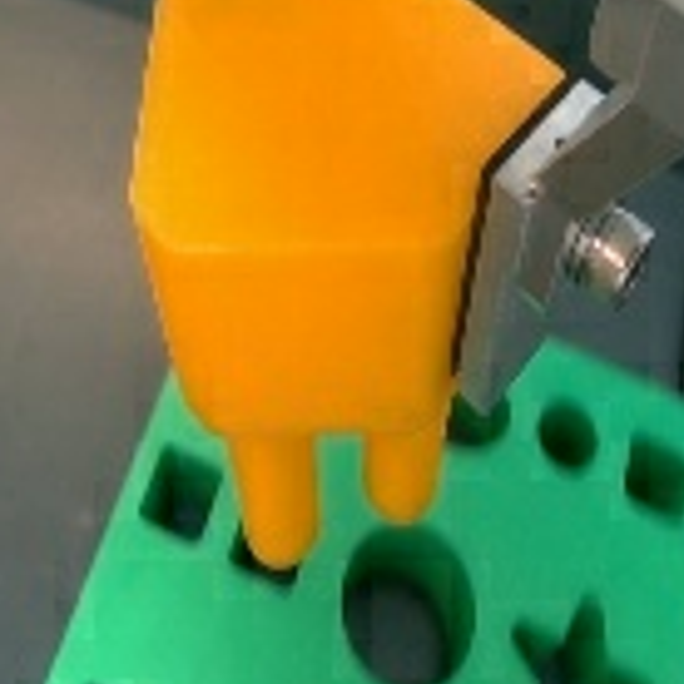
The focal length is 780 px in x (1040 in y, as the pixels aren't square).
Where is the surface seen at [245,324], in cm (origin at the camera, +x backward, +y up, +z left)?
(-12.3, 0.2, 1.5)

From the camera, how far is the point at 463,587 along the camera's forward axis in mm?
313

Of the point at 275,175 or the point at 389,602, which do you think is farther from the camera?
the point at 389,602

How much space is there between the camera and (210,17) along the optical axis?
13.8cm

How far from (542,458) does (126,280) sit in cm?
22.0

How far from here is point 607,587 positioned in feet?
1.02

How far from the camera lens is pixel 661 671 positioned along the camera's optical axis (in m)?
0.30

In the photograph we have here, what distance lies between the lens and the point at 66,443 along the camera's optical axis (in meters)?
0.36

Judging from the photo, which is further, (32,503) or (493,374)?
(32,503)

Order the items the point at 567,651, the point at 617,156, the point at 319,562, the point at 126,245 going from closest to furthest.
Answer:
1. the point at 617,156
2. the point at 319,562
3. the point at 567,651
4. the point at 126,245

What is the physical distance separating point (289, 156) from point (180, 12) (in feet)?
0.12

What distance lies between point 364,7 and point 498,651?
0.21 m

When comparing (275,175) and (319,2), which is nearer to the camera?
(275,175)

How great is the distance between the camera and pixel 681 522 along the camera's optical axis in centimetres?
32.3

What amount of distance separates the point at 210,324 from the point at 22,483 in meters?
0.27

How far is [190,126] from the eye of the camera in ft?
0.41

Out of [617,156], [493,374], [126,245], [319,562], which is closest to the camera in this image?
[617,156]

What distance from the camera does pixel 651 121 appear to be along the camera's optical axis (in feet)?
0.32

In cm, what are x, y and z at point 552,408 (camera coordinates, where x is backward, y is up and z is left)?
(-34.5, -2.2, -9.3)

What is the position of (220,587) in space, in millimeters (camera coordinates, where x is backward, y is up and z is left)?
(-296, -71, 47)

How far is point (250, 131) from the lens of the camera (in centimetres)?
12.4
